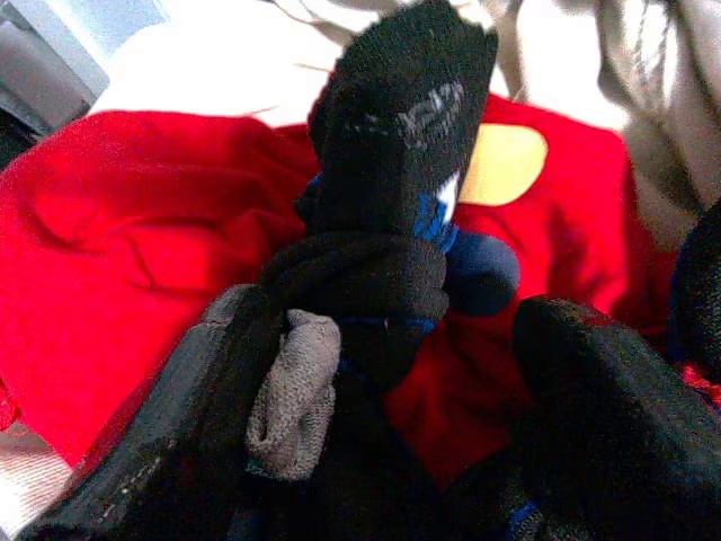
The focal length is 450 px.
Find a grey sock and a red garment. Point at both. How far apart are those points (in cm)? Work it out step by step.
Grey sock: pixel (295, 389), depth ≈ 8.4 cm
Red garment: pixel (125, 237), depth ≈ 11.7 cm
Gap in the image plane ≈ 5.7 cm
Depth gap = 11.7 − 8.4 = 3.3 cm
Distance = √(gap in the image plane² + depth gap²) = √(5.7² + 3.3²) = 6.6 cm
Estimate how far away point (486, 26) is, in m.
0.11
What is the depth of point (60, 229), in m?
0.11
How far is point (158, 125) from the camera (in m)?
0.16
